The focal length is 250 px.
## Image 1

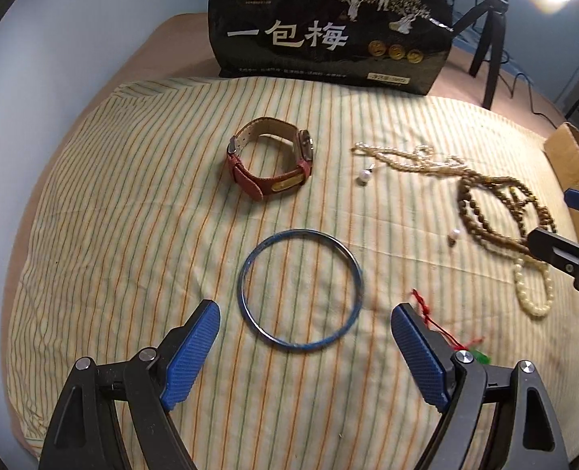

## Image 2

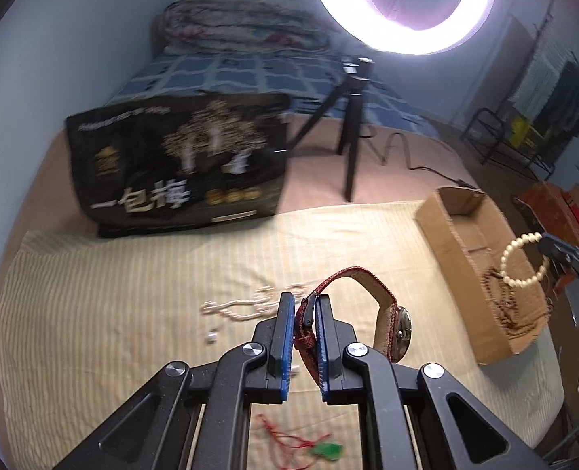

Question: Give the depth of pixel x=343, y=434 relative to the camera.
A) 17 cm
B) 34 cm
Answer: A

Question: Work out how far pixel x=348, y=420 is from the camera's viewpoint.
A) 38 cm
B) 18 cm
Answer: B

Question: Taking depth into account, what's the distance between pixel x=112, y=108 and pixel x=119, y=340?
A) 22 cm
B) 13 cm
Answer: A

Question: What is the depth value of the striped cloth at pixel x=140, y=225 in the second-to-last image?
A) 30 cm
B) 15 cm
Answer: B

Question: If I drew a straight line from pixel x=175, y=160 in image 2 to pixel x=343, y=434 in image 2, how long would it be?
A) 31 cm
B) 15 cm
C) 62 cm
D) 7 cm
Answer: A

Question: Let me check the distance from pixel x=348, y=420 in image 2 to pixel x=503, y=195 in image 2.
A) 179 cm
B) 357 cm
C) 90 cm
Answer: A

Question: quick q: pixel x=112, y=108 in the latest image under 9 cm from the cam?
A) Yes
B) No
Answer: B

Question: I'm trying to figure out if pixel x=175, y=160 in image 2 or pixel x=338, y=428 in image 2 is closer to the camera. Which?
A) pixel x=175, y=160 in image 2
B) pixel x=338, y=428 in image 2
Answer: B

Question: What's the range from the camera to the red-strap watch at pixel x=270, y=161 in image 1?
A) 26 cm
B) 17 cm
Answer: B

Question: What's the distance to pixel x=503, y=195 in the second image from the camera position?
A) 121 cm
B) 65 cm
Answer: A

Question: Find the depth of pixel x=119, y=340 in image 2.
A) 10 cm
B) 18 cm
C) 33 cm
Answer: B

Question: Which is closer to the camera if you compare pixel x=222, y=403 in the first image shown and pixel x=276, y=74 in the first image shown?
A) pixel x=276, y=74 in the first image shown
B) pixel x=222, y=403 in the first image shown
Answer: B

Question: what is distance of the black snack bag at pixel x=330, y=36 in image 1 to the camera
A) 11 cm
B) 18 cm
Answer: B

